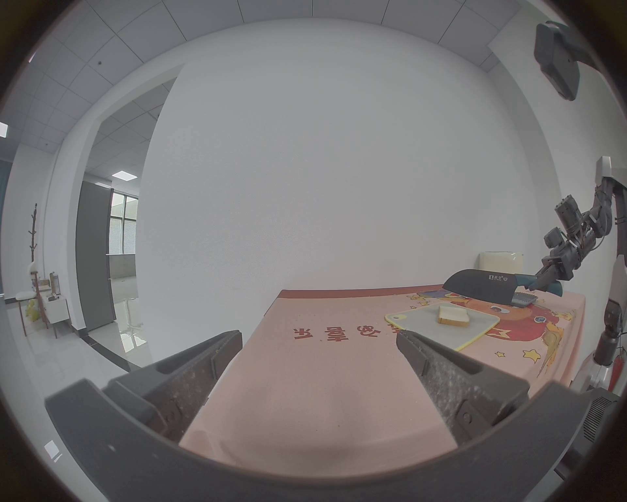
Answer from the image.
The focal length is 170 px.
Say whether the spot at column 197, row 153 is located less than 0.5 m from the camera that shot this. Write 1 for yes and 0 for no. 0
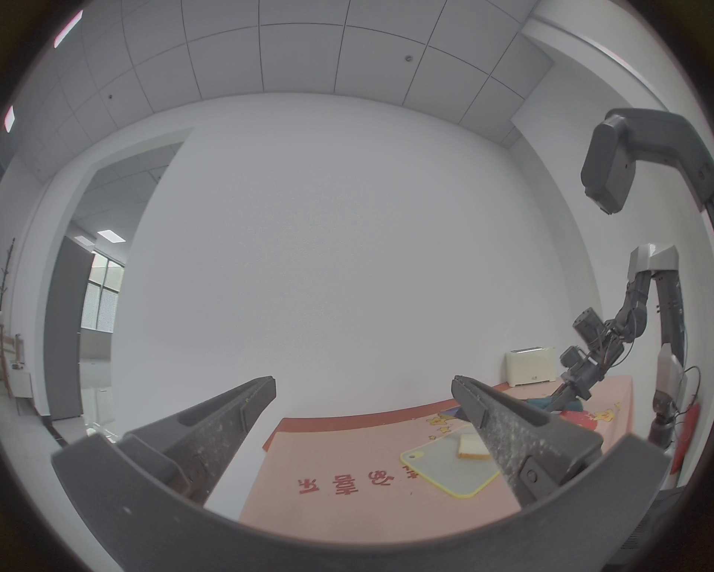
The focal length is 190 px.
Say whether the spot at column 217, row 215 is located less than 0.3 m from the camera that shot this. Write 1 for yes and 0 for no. 0
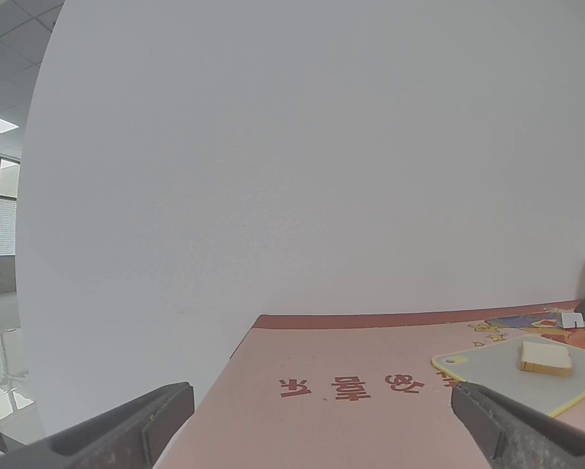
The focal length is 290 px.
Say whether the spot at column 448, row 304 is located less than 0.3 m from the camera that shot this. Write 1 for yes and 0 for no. 0
